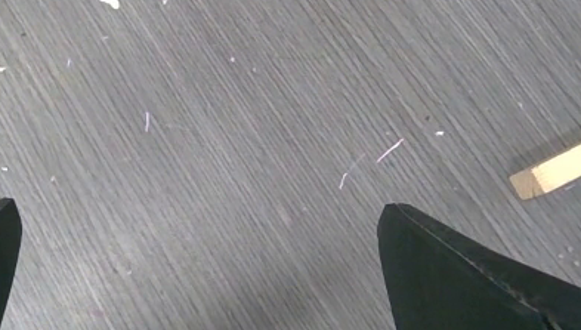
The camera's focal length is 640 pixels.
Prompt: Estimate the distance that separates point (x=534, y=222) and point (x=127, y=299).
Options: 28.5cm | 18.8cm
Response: 18.8cm

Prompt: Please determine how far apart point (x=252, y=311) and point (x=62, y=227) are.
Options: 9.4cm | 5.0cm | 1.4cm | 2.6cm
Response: 9.4cm

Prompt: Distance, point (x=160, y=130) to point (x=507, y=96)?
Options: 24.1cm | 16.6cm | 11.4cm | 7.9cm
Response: 16.6cm

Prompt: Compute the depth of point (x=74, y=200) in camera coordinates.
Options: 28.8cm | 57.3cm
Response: 28.8cm

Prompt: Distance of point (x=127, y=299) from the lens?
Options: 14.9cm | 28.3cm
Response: 28.3cm

